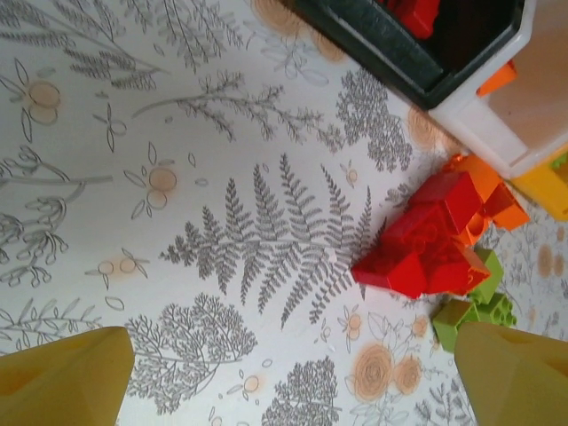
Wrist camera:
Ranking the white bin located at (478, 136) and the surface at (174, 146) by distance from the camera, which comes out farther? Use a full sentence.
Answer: Out of the white bin located at (478, 136) and the surface at (174, 146), the one further from the camera is the white bin located at (478, 136).
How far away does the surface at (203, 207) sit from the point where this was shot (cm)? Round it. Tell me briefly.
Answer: The depth of the surface at (203, 207) is 18 centimetres.
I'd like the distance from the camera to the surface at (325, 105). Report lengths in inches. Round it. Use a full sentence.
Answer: In camera coordinates, the surface at (325, 105) has a depth of 9 inches.
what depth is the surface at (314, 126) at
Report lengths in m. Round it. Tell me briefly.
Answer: The surface at (314, 126) is at a depth of 0.22 metres.
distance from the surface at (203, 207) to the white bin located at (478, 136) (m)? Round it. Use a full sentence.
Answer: The distance of the surface at (203, 207) from the white bin located at (478, 136) is about 0.21 metres.
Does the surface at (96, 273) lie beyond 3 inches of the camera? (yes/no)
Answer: Yes
